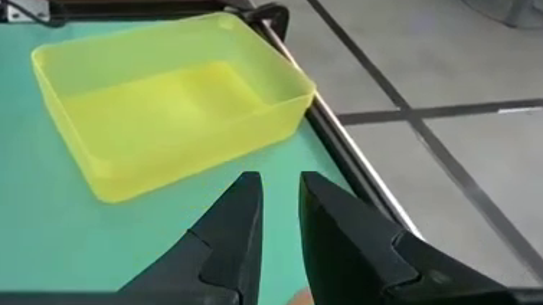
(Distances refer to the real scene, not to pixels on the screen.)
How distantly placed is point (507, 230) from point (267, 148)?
1.490m

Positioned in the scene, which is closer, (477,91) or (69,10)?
(69,10)

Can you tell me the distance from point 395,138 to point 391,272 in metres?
1.963

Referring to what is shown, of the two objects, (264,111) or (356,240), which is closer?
(356,240)

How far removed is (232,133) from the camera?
464mm

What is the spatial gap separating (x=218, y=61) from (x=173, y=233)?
278 millimetres

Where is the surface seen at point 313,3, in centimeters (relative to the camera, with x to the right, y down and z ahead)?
(24.7, -89.0, 275.8)

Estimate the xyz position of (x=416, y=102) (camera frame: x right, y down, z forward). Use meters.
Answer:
(0.666, -0.232, 2.190)

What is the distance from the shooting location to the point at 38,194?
417mm

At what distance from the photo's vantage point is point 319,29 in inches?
99.92

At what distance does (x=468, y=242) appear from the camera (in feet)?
5.395

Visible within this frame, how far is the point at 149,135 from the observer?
0.499 meters

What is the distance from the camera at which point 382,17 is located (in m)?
2.774

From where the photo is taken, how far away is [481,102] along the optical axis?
2.291 m

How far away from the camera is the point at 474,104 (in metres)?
2.268

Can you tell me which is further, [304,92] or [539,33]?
[539,33]

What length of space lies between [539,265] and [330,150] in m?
1.428

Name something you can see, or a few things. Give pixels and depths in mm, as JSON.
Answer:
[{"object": "yellow tray", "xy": [169, 111], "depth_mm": 534}]
